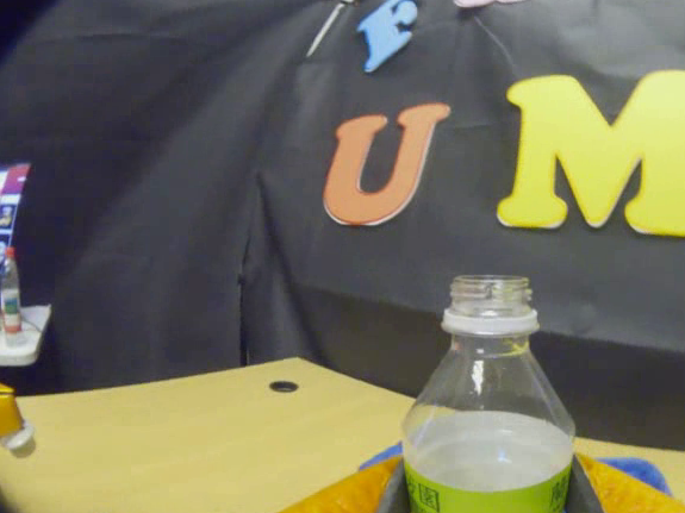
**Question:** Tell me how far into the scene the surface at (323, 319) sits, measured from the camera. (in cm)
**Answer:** 86.1 cm.

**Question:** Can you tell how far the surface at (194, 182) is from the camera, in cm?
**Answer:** 107.7 cm.

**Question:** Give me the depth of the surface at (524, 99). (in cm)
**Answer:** 56.8 cm.

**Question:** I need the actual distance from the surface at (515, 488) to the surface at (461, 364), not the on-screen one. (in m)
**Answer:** 0.050 m.

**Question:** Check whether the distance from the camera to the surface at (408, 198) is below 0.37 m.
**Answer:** No.

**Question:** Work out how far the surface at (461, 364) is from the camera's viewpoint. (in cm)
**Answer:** 11.6 cm.

